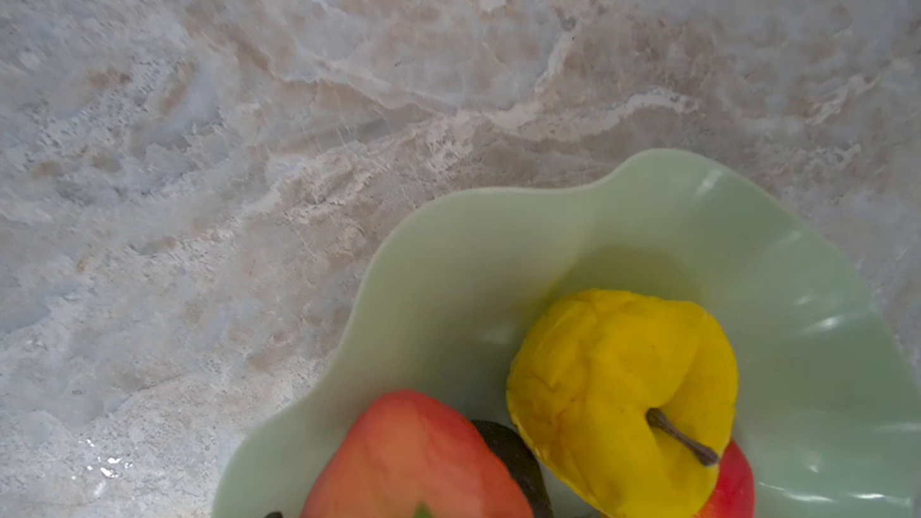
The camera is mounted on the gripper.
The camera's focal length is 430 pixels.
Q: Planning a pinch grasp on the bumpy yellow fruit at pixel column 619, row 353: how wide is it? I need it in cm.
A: 6.7 cm
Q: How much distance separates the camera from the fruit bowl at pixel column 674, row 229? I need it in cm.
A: 13.2 cm
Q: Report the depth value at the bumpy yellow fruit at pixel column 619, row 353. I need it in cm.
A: 12.2 cm
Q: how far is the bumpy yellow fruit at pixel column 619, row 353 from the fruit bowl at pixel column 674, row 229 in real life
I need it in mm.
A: 42 mm
